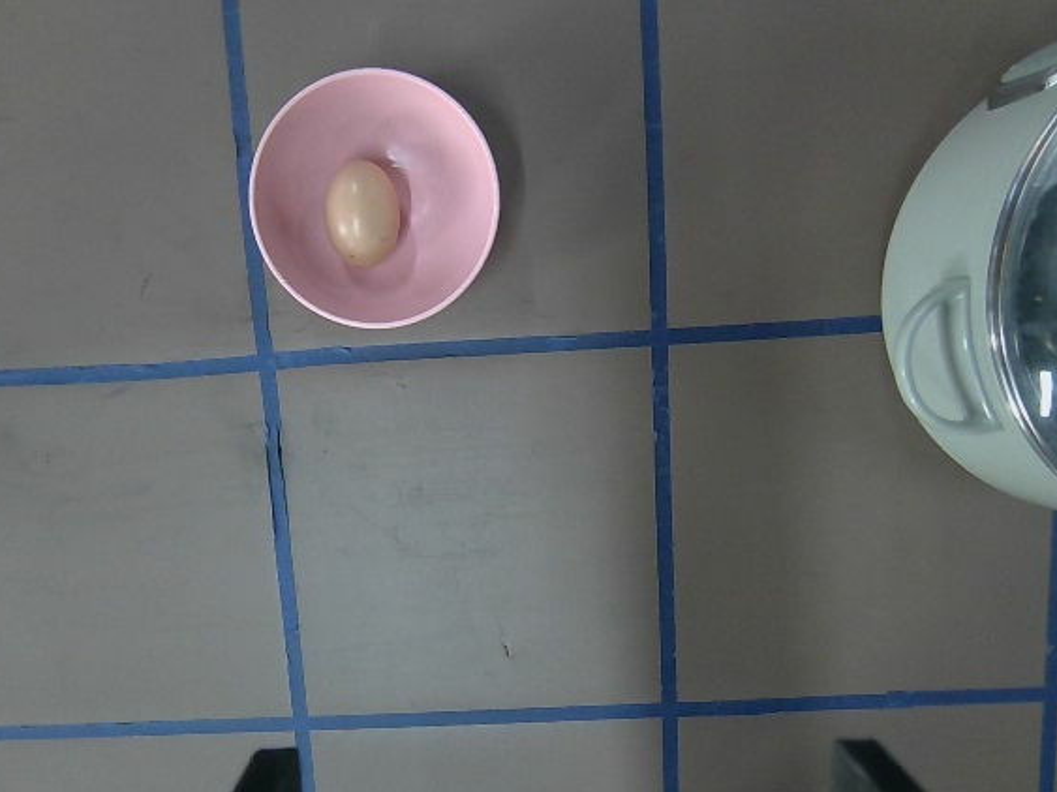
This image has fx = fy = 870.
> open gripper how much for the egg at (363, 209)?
~0.043m
